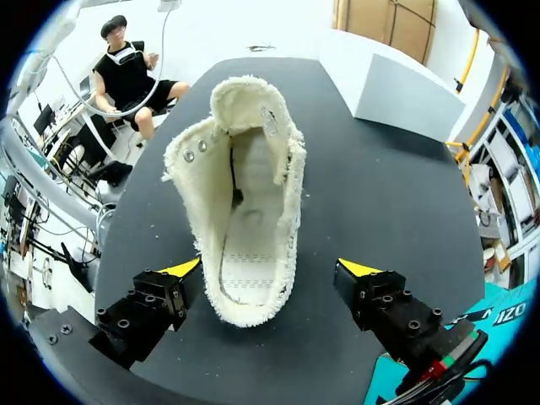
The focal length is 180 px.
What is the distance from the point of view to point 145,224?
18.7 cm

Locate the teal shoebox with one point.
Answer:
[387,378]

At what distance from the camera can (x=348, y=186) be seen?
212 mm

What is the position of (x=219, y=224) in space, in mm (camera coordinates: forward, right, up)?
(158, -47, -21)

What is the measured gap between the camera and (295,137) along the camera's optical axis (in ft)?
0.348

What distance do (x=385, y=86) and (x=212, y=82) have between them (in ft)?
1.323

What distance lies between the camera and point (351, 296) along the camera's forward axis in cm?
8.2

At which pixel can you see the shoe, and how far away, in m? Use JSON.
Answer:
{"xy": [245, 219], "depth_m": 0.180}

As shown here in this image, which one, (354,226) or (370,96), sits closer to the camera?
(354,226)

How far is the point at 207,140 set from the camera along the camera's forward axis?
14.1cm

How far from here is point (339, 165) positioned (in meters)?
0.228

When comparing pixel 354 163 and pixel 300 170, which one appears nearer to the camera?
pixel 300 170

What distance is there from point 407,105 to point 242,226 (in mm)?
367

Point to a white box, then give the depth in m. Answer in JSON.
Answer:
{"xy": [396, 84], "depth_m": 0.204}

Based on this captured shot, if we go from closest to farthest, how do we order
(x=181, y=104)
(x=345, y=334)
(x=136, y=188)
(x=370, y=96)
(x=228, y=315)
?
(x=228, y=315), (x=345, y=334), (x=136, y=188), (x=370, y=96), (x=181, y=104)

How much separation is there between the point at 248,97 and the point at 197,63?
5.283 feet

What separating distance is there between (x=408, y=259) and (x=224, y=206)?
22.3 cm

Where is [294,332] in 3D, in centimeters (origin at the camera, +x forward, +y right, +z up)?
(13.3, 2.1, -12.5)

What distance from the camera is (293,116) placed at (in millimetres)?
280

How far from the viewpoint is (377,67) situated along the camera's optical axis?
189mm
